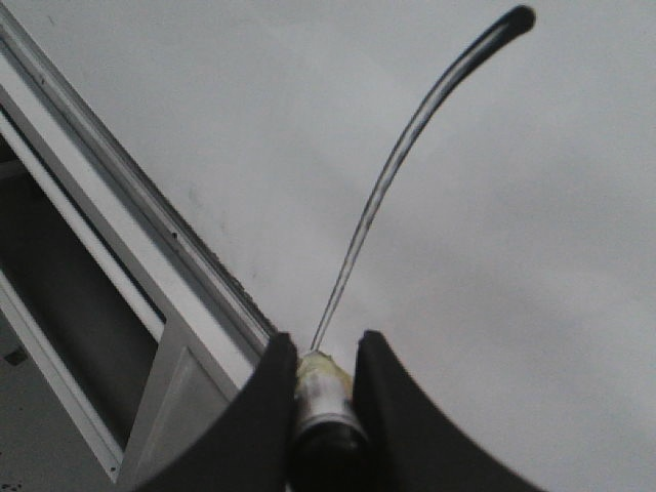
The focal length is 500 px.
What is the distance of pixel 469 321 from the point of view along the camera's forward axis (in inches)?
5.92

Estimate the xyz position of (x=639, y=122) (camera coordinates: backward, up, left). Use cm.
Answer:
(-10.4, 2.3, -6.3)

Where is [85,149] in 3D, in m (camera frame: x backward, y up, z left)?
(-0.262, 0.045, 0.128)

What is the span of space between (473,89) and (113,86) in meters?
0.173

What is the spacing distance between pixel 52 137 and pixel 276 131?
0.197 m

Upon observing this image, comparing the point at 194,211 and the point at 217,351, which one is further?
the point at 217,351

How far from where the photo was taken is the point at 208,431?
7.5cm

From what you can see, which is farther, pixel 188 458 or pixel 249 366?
pixel 249 366

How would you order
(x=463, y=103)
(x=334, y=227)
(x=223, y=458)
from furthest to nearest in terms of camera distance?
(x=334, y=227) > (x=463, y=103) > (x=223, y=458)

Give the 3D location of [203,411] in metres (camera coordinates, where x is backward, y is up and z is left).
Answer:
(-0.310, -0.108, 0.079)

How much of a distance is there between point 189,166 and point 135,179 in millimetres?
49

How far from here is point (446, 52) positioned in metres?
0.125

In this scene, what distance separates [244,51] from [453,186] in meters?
0.084

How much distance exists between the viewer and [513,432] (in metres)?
0.156

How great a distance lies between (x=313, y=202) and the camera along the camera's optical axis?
0.174 meters

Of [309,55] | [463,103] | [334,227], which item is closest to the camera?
[463,103]

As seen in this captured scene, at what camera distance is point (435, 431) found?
0.075 metres

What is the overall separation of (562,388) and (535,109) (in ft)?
0.252

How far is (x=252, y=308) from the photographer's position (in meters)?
0.225

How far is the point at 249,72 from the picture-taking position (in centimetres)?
17.0

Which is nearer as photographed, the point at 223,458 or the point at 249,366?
the point at 223,458

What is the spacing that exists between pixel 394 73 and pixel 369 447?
0.096m

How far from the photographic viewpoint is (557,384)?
0.140 metres
